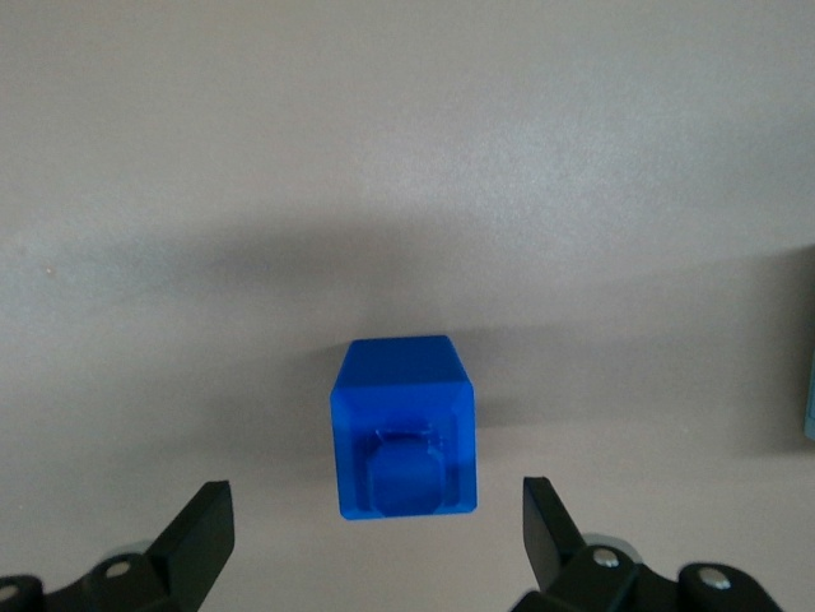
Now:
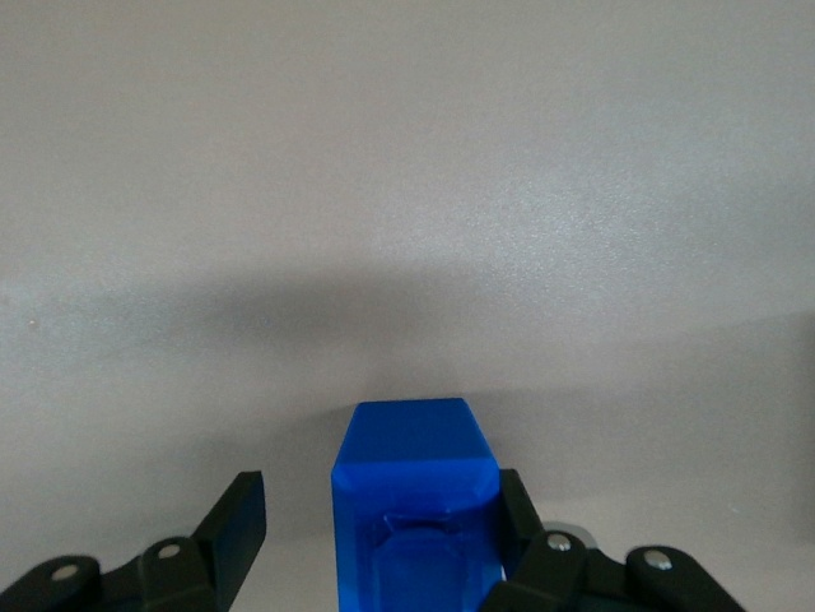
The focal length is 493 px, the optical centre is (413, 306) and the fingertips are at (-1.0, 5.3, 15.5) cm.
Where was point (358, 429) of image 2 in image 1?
[352, 362]
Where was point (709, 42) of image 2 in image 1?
out of view
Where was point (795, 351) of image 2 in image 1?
[746, 290]
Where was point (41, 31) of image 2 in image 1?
out of view
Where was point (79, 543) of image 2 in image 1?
[107, 466]
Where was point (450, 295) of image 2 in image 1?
[434, 241]
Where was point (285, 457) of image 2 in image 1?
[288, 388]
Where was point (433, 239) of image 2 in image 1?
[418, 189]
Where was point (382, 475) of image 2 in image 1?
[373, 395]
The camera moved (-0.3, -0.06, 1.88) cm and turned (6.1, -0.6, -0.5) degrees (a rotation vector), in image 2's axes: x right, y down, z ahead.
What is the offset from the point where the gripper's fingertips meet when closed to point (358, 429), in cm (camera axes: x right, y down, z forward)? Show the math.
Same point in image 1: (352, 362)
Lens distortion: small
Corrected for the turn = (352, 362) rotated by (-6.1, 0.6, 0.5) degrees = (355, 415)
Shift in y = 415 − 429 = -14 px
Pixels from centre = 415 − 306 = 109 px
Depth = (focal length × move down − pixels from centre × move ahead) / shift = (493 × (-0.06) − 109 × 1.88) / (-14) = (-29.58 − 204.92) / (-14) = -234.5 / (-14) = 16.8 cm
Right of the camera = (x − centre x) × depth / focal length = (358 − 413) × 16.8 / 493 = -1.9 cm
Down from the camera = (y − centre y) × depth / focal length = (429 − 306) × 16.8 / 493 = 4.2 cm
Offset = (right, down, depth) − fingertips = (-1.9, 4.2, 16.8) − (-1.0, 5.3, 15.5) = (-0.9, -1.1, 1.3) cm
Would the fingertips close on that exact spot? maybe
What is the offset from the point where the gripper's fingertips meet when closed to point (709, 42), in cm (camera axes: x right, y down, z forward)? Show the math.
Same point in image 1: out of view, so can't triangulate
Depth by eye ≈ 18.6 cm
Right of the camera ≈ 11.4 cm
Down from the camera ≈ -10.1 cm
Offset = (right, down, depth) − fingertips = (11.4, -10.1, 18.6) − (-1.0, 5.3, 15.5) = (12.4, -15.4, 3.1) cm
Would the fingertips close on that exact spot? no
